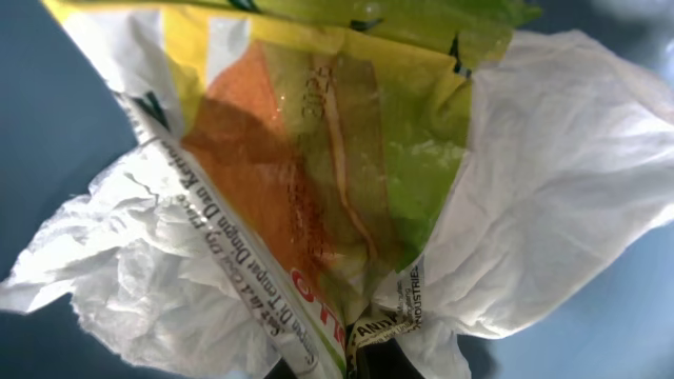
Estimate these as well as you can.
Prompt: What's the range from the camera to pixel x=402, y=41?
Options: 0.081 metres | 0.152 metres
Response: 0.081 metres

Prompt: From pixel x=131, y=45, how far is pixel x=152, y=192?
Options: 0.016 metres | 0.023 metres | 0.035 metres | 0.053 metres
Response: 0.035 metres

Prompt: What's the 3D distance pixel x=146, y=325 to pixel x=415, y=327?
Options: 0.019 metres | 0.072 metres | 0.037 metres | 0.010 metres
Response: 0.072 metres

Prompt: what depth is pixel x=146, y=325 at
Options: 0.338 metres | 0.177 metres | 0.093 metres | 0.048 metres
Response: 0.093 metres

